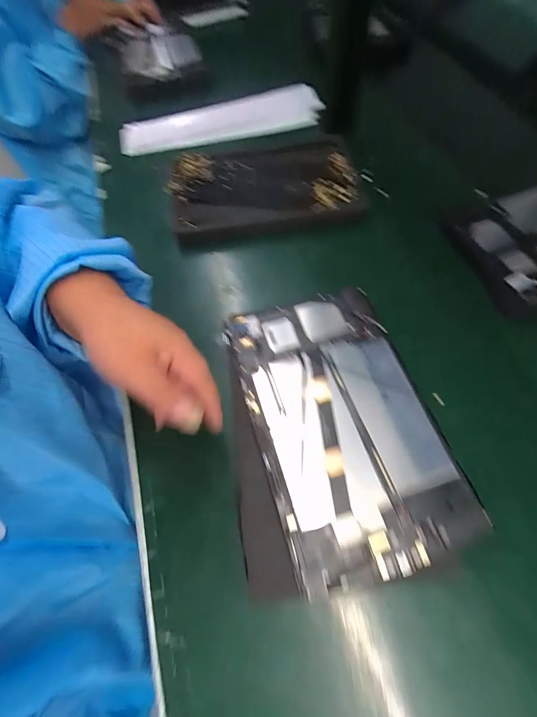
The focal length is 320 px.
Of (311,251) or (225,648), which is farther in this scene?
(311,251)

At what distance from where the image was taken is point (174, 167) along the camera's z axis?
1.486 ft

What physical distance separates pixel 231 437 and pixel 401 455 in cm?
15.0

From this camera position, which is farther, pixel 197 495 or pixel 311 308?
pixel 311 308

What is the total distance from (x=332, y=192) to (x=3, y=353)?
15.32 inches

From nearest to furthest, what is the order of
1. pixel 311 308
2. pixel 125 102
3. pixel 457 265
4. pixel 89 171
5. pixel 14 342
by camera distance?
pixel 14 342 < pixel 311 308 < pixel 457 265 < pixel 125 102 < pixel 89 171

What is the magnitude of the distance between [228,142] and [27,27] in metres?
0.43

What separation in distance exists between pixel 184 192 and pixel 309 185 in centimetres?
16.9

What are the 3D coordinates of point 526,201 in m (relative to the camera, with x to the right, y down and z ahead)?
(0.308, -0.187, 0.382)

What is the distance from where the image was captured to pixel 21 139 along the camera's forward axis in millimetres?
631

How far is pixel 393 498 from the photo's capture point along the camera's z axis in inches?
9.69

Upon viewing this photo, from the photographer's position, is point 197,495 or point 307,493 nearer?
point 307,493

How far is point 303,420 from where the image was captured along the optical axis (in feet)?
0.93

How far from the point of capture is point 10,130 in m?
0.62

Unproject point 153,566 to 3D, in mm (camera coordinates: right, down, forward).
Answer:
(-94, 170, 263)

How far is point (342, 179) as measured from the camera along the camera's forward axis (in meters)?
0.42

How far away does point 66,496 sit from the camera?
224mm

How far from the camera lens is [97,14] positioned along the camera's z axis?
54.4cm

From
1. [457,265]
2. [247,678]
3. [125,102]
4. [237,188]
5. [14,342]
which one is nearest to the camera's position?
[14,342]

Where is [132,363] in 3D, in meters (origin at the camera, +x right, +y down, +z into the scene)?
(-0.089, 0.003, 0.210)

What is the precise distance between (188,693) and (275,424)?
197 mm

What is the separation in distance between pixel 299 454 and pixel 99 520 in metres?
0.16

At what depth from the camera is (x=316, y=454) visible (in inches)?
10.57
